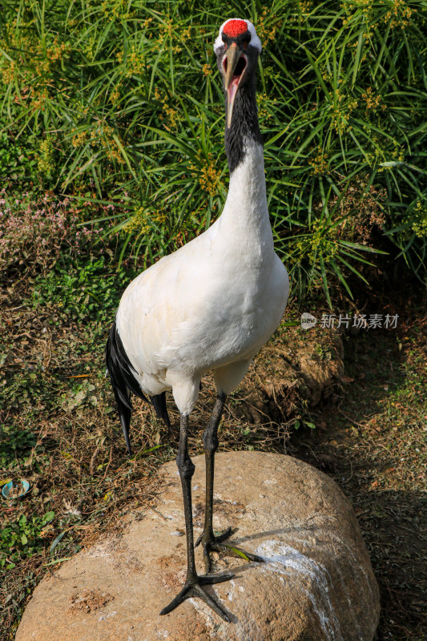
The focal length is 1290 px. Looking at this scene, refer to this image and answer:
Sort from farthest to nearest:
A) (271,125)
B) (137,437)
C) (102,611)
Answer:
(271,125)
(137,437)
(102,611)

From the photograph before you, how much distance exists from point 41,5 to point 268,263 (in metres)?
5.93

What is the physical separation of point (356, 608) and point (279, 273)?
5.43ft

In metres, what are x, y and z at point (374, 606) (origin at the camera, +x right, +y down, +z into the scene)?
(0.73, 1.30, 5.87)

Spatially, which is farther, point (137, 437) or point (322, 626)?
point (137, 437)

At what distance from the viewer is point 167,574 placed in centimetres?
521

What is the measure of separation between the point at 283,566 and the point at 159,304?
1.19 meters

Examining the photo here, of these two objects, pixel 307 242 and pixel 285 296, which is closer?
pixel 285 296

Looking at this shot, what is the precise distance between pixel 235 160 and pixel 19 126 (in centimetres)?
597

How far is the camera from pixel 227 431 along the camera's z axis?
25.0 ft

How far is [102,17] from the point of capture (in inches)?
348

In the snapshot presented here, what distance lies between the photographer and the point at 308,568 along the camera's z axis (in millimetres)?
5305

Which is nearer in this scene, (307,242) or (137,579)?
(137,579)

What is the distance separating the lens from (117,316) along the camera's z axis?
6293mm

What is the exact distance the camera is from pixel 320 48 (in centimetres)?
846

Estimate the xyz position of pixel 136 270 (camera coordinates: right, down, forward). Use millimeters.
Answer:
(-567, -369, 9539)

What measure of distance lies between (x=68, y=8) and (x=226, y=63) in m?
5.49

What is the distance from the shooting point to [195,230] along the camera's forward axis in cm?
915

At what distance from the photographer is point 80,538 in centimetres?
611

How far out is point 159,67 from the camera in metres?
8.62

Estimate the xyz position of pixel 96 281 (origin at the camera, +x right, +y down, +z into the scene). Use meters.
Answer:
(-0.82, -0.27, 9.10)

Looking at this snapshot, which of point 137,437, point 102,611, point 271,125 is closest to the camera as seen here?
point 102,611

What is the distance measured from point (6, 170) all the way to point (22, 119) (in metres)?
0.46
